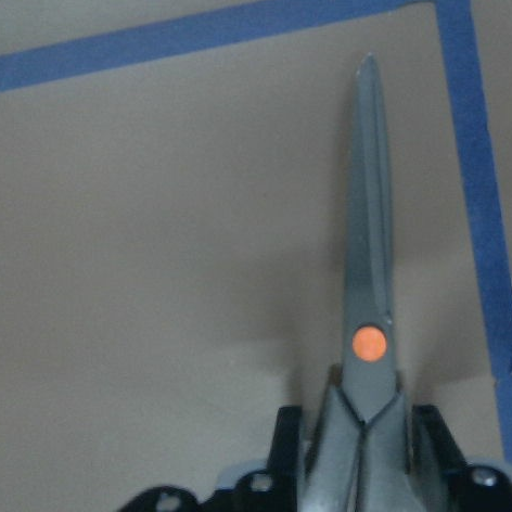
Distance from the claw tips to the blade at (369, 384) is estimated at 1 inch.
